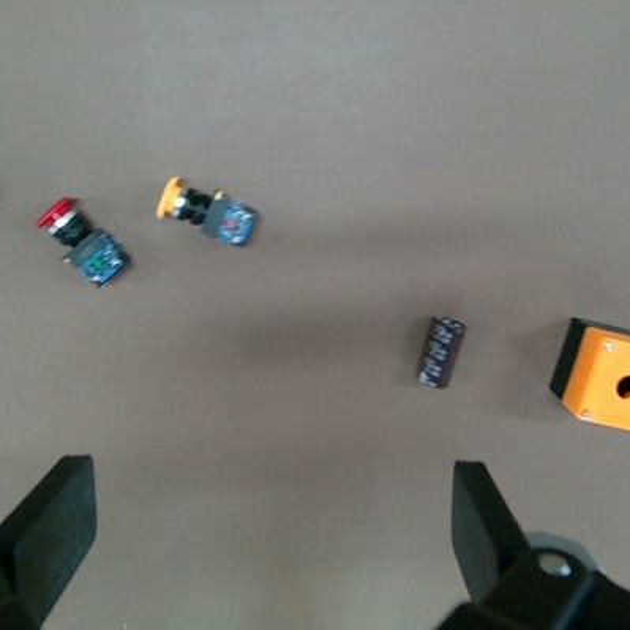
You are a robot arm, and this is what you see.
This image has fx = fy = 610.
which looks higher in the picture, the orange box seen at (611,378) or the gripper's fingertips The orange box seen at (611,378).
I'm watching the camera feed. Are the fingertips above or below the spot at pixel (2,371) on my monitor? Below.
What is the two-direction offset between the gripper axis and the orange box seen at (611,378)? 266 mm right / 89 mm down.
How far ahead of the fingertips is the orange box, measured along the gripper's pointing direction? Roughly 349 mm.
